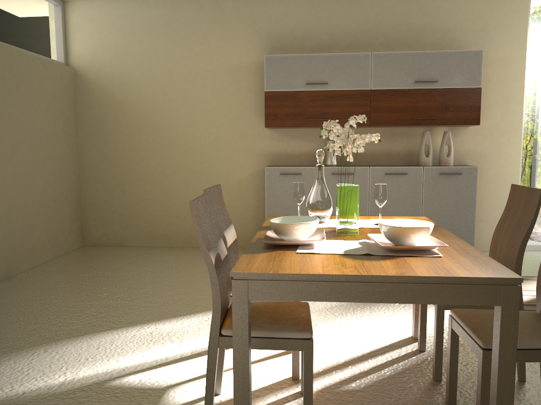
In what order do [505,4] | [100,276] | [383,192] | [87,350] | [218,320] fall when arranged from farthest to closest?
[505,4] > [100,276] > [87,350] > [383,192] > [218,320]

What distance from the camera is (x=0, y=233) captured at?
4361 millimetres

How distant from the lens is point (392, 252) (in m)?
1.94

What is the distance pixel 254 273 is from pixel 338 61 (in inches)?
154

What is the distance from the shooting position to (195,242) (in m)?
5.81

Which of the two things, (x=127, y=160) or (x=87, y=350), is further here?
(x=127, y=160)

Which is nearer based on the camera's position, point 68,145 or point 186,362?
point 186,362

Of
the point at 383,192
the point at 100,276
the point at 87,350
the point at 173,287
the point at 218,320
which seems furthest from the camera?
the point at 100,276

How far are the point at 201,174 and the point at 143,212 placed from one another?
0.88 metres

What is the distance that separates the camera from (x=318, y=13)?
536 centimetres

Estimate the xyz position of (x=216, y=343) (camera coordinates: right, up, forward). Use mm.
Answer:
(-228, -594, 1976)

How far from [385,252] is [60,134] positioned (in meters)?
4.61

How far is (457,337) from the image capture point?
219 centimetres

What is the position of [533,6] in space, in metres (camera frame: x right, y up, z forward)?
(2.95, 2.20, 5.24)

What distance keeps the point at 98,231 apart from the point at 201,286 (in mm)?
2350

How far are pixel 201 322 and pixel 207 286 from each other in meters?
0.88

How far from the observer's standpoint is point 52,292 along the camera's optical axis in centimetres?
405

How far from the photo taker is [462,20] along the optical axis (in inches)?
205

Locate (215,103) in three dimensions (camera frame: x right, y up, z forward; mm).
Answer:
(-658, 1188, 5587)

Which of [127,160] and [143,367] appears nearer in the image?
[143,367]

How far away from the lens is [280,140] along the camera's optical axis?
5.56 m

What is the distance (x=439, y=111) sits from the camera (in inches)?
198

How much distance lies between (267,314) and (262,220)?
3605 mm
